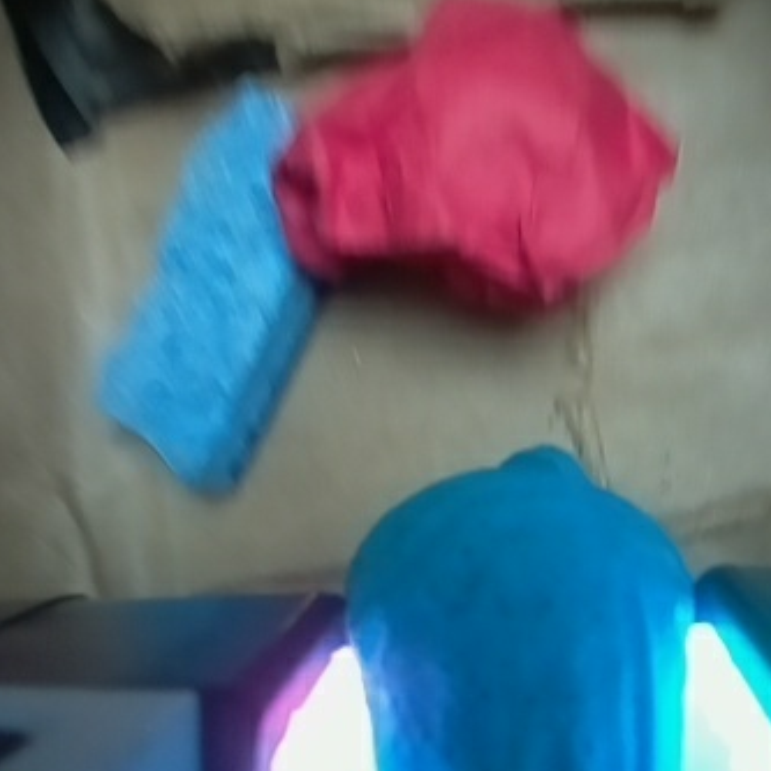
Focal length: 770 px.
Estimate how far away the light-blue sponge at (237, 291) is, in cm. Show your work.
Actual size ≈ 3.0 cm
Edges: (157, 259), (312, 321)
Size in the image = √((312 − 157)² + (321 − 259)²) = 167 px
Distance = focal length × actual size ÷ size in the image = 770 × 3.0 ÷ 167 = 13.8 cm
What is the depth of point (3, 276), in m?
0.15
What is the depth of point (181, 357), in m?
0.14
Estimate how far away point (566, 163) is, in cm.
10.8
